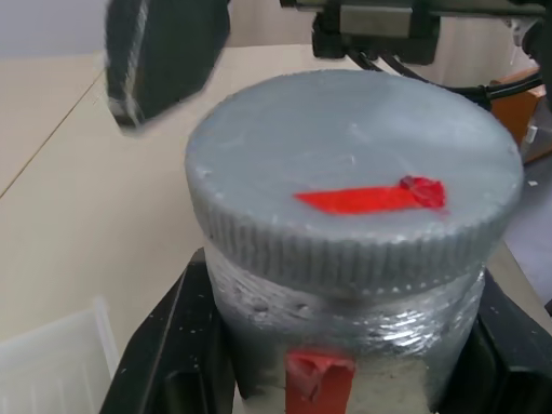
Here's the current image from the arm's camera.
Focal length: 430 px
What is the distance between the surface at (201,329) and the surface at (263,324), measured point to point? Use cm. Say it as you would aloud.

one centimetre

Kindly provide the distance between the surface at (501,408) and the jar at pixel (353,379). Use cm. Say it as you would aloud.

two centimetres

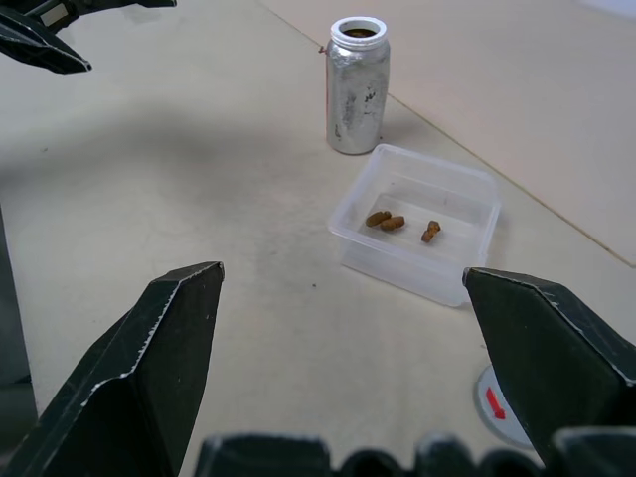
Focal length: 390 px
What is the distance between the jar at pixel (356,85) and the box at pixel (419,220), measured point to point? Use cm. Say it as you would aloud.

twelve centimetres

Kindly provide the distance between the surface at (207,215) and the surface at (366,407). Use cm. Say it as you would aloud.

twenty centimetres

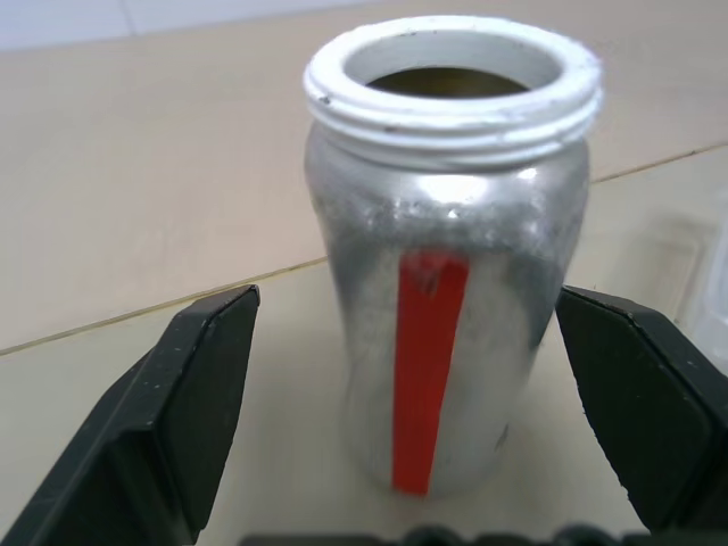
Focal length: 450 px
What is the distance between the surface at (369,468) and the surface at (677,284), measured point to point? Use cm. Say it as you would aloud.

fourteen centimetres

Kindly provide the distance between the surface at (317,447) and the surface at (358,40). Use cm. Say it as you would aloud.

ten centimetres

